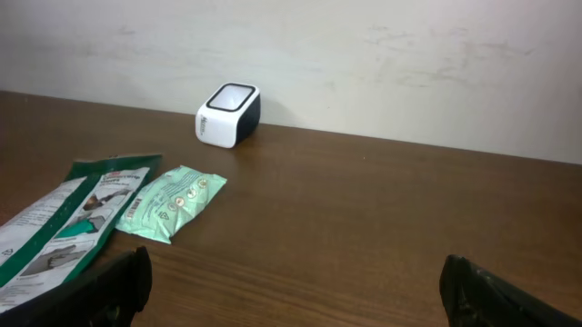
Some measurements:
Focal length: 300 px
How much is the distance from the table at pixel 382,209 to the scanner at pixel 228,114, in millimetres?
Approx. 303 millimetres.
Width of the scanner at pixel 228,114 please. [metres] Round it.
Approx. 0.12 metres.
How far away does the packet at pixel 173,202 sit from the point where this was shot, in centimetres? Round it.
Approx. 34 centimetres.
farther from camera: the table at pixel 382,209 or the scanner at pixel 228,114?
The scanner.
